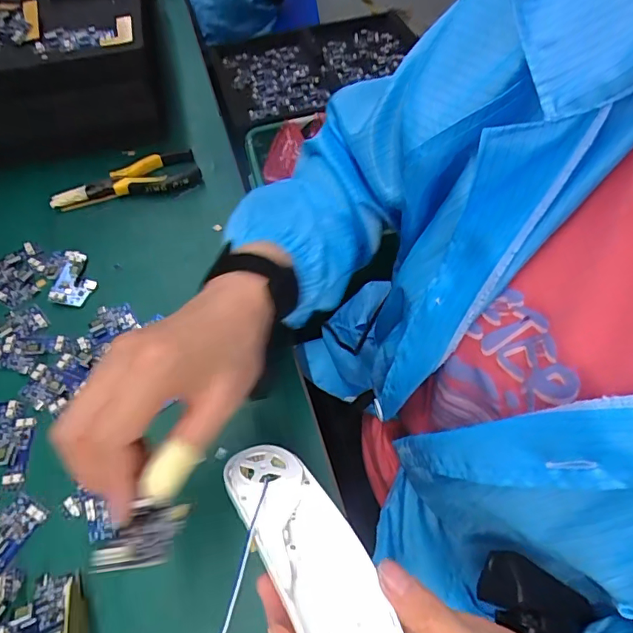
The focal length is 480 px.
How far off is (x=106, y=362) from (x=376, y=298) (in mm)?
417

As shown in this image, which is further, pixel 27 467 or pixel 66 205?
pixel 66 205

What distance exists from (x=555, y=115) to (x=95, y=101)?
50.1cm

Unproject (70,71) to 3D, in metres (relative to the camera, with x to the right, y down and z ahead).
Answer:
(-0.256, -0.255, 0.498)

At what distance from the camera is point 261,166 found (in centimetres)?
85.8

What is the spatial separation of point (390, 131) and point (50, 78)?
37.7 cm

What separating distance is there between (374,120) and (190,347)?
21.9cm

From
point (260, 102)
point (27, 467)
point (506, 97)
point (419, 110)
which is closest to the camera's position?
point (506, 97)

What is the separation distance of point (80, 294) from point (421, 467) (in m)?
0.355

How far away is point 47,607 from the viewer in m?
0.319

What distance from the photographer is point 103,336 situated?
441 millimetres

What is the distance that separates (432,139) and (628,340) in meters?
0.149

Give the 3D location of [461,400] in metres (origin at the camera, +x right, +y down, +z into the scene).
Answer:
(0.091, 0.053, 0.301)

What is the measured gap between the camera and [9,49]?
537 millimetres

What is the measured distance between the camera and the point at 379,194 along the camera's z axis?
0.369 m

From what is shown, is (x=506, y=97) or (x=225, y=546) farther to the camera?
(x=225, y=546)

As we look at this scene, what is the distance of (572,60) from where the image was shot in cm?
20.4

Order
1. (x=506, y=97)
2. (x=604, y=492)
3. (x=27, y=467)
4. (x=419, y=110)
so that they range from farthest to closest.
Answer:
1. (x=27, y=467)
2. (x=419, y=110)
3. (x=506, y=97)
4. (x=604, y=492)

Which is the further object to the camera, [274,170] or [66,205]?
[274,170]

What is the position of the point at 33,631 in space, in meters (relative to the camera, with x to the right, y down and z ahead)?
(-0.184, 0.205, 0.311)

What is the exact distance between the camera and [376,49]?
1.016m

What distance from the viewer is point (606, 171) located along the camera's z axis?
206 mm

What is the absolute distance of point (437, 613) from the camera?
230 millimetres
